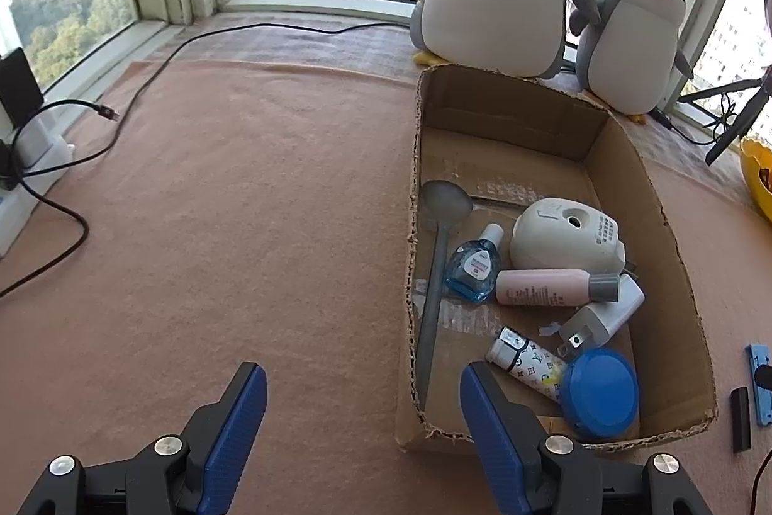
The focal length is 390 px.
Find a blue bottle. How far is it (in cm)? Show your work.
Location: (474, 265)
Opposite edges: (452, 253), (500, 268)
Apparent span = √((500 - 452)² + (268 - 253)²) = 50 px
True span ≈ 3.0 cm
Distance = focal length × true span / apparent span = 390 × 3.0 / 50 = 23.4 cm
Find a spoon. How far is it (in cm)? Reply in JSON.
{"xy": [446, 203], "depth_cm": 25.3}
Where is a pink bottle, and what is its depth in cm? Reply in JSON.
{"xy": [526, 288], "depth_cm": 20.1}
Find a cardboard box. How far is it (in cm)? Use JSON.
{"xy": [516, 143], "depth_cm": 30.3}
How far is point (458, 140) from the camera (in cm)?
29.8
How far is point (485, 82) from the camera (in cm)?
26.8
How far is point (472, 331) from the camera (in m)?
0.207
